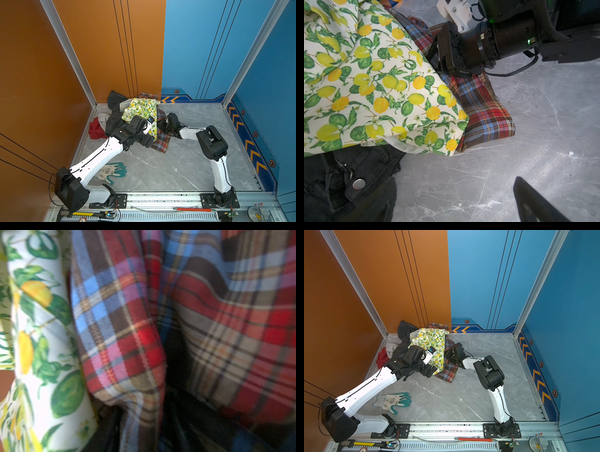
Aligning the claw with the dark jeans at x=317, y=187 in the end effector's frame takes 8.9 in to the left and 4.3 in down.
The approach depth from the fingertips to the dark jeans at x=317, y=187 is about 3.0 in.
